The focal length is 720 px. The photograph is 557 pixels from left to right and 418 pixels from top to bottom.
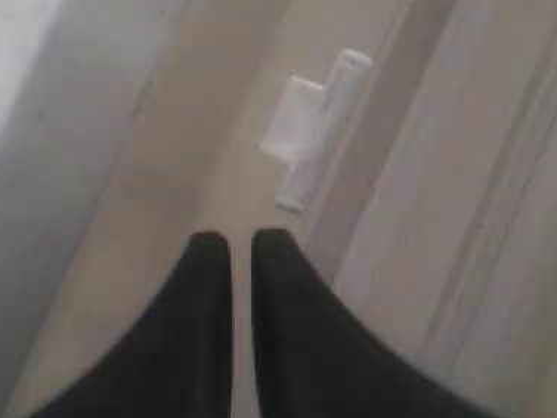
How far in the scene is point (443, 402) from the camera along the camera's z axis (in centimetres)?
7.1

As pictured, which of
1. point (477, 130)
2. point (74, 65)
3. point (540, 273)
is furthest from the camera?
point (540, 273)

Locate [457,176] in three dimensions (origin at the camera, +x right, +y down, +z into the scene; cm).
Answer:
(4.7, -0.9, 19.8)

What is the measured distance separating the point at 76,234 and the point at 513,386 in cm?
22.3

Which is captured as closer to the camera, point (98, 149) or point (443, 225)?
point (98, 149)

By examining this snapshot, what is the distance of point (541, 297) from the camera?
0.891 ft

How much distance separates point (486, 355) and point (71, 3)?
212 millimetres

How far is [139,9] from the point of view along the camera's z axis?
8.3 centimetres

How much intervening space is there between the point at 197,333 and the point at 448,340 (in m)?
0.156

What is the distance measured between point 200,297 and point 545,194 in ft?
0.578

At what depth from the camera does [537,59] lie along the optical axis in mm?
208

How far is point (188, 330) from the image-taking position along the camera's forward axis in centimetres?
8.7

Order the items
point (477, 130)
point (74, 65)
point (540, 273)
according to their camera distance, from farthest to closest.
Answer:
point (540, 273), point (477, 130), point (74, 65)

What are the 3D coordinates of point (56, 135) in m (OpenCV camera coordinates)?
(-0.026, -0.008, 0.082)

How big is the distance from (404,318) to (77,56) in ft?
0.476

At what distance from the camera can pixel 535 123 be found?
0.221 metres

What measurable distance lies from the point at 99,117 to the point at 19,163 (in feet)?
0.035

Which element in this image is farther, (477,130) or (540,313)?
(540,313)

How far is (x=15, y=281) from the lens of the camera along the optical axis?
86 millimetres

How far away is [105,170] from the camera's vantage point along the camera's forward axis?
88 millimetres

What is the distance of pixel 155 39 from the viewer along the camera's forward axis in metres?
0.086

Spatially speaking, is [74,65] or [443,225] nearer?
[74,65]

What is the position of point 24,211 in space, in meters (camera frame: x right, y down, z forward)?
(-0.030, 0.000, 0.084)
